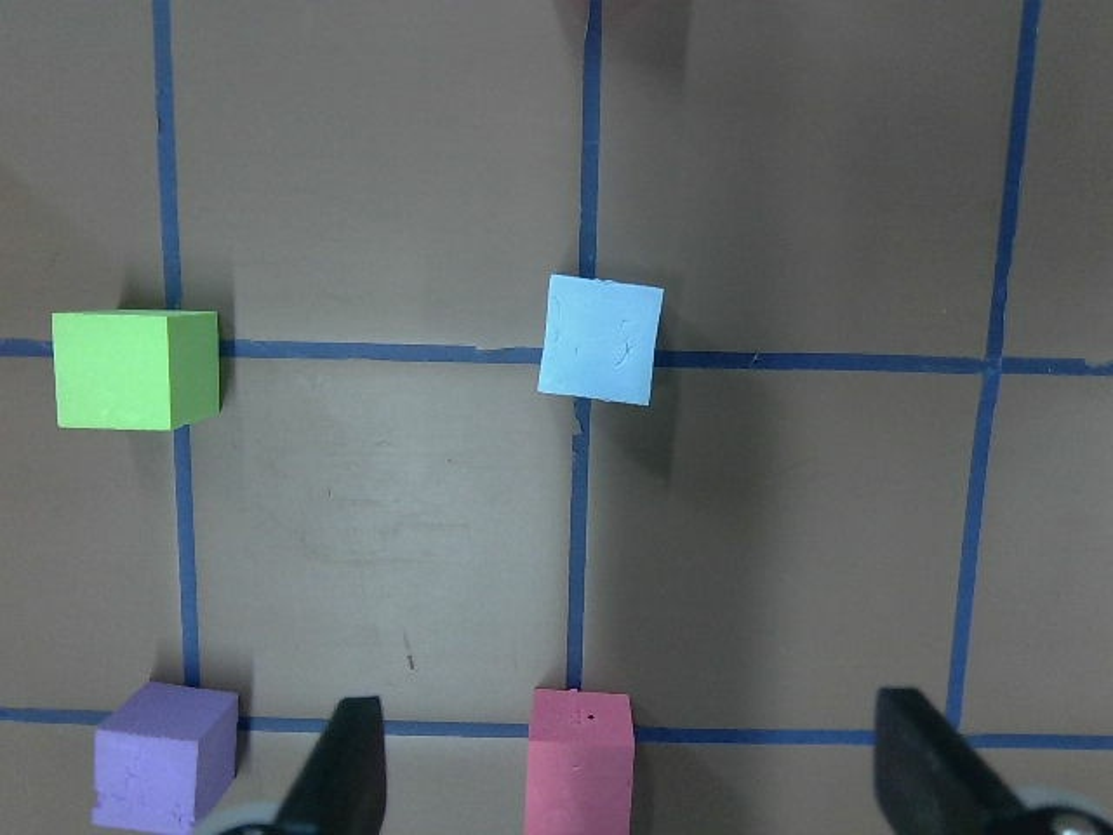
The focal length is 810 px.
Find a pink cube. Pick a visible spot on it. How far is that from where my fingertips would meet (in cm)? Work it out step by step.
Where the fingertips would meet: at (623, 710), depth ≈ 16.0 cm
Pink cube: at (581, 731), depth ≈ 46.1 cm
Forward = object depth - fingertip depth = 46.1 - 16.0 = 30.1 cm
Right of the fingertips ≈ -0.1 cm
Down from the fingertips ≈ 12.0 cm
Straight-line distance = sqrt(forward^2 + right^2 + down^2) = sqrt(30.1^2 + (-0.1)^2 + 12.0^2) = 32.4 cm
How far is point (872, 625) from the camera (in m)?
0.498
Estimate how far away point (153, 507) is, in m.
0.490
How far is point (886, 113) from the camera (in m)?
0.450
